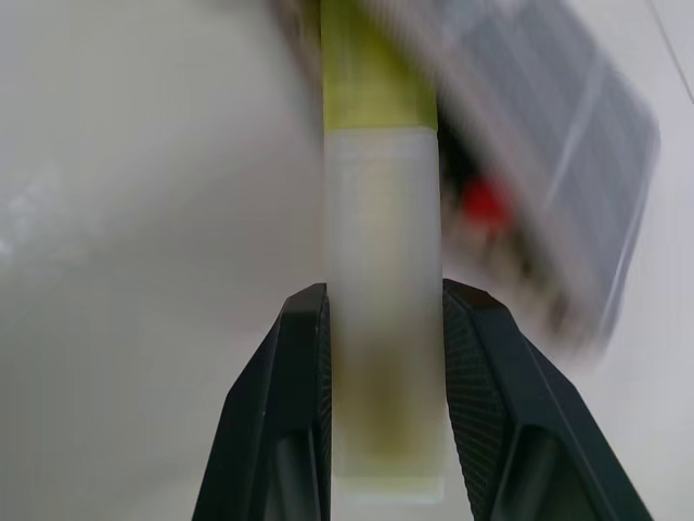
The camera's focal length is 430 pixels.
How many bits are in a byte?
Eight bits
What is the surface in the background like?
It is a smooth, whitish surface.
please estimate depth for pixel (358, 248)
8.8 cm
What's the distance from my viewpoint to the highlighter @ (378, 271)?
8.7 cm
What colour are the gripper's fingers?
The gripper's fingers are black.
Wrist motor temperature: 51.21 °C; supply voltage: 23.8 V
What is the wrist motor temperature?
51.21 °C
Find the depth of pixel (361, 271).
8.7 cm
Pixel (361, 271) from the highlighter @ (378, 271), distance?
0.3 cm
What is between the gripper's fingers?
A cloudy tube with a yellow-green end
